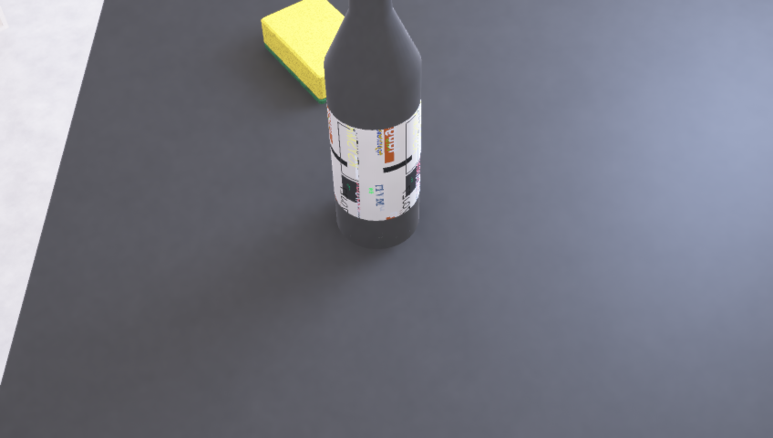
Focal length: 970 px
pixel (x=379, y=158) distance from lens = 0.780 meters
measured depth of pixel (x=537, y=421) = 0.760 meters
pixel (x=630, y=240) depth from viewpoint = 0.873 meters
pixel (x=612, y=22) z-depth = 1.067 meters
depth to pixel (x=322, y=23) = 1.014 meters
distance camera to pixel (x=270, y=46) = 1.034 meters
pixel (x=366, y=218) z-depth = 0.839 meters
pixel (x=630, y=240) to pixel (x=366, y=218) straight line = 0.239 meters
